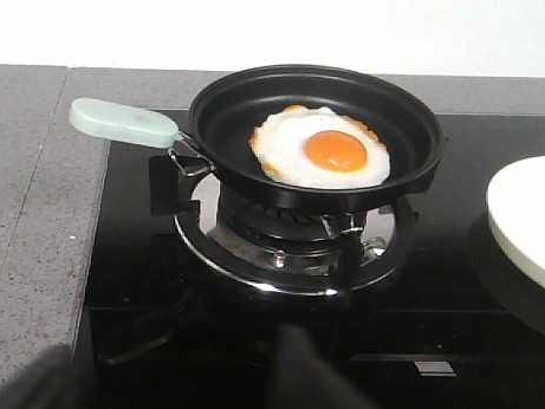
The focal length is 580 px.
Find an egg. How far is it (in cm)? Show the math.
Location: (304, 147)
Opposite edges: (249, 144), (386, 150)
Span in the image = √((386 − 249)² + (150 − 144)²) = 137 px
True span ≈ 9.1 cm
Depth = focal length × true span / span in the image = 580 × 9.1 / 137 = 38.5 cm
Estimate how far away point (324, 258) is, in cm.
39.4
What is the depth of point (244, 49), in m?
0.648
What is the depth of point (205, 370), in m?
0.338
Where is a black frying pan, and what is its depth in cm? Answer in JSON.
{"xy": [239, 101], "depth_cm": 44.0}
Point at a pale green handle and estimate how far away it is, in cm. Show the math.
Location: (99, 118)
Opposite edges: (70, 113), (177, 134)
Span in the image = √((177 − 70)² + (134 − 113)²) = 109 px
True span ≈ 6.3 cm
Depth = focal length × true span / span in the image = 580 × 6.3 / 109 = 33.5 cm
